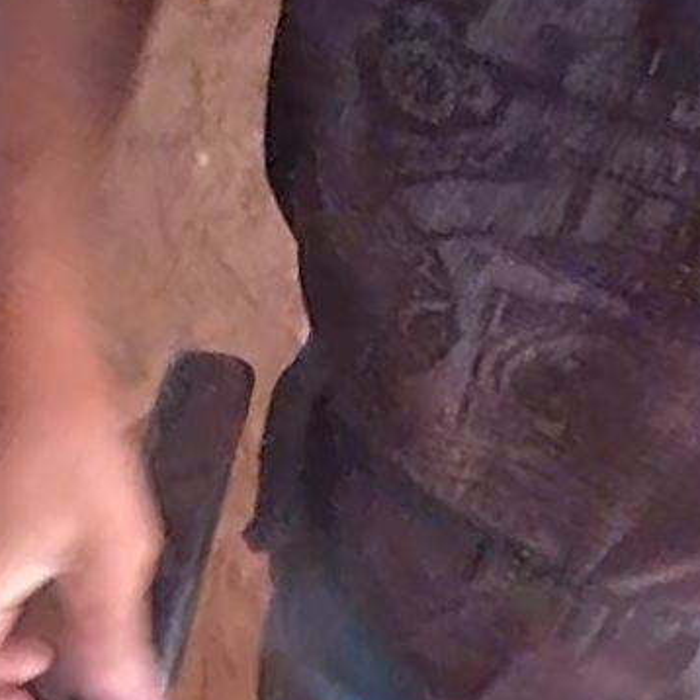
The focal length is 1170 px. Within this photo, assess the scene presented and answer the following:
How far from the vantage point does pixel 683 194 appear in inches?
9.57

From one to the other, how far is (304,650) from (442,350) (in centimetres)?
37.1

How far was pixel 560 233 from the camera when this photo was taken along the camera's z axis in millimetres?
266

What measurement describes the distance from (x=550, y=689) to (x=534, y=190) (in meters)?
0.215

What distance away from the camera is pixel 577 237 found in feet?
0.866

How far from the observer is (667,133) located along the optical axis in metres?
0.235

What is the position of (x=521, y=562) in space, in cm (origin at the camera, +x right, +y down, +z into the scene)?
(5.5, 6.9, 38.7)

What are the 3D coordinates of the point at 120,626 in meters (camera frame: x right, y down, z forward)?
(-0.076, 0.092, 0.382)

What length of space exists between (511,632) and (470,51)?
22.8cm

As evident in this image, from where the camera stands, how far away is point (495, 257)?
279 millimetres

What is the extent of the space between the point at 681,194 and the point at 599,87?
28mm

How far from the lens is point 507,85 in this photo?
0.798ft

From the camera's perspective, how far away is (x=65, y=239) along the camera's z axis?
366 millimetres

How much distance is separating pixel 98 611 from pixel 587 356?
0.185m

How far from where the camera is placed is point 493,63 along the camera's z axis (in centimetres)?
24.1

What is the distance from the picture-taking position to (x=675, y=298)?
0.262 metres

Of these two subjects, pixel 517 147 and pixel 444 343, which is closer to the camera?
pixel 517 147

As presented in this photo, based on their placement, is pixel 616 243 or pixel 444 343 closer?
pixel 616 243

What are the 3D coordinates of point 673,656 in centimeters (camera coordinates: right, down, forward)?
(10.2, 9.7, 38.2)

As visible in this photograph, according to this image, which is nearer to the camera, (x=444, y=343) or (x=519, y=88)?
(x=519, y=88)
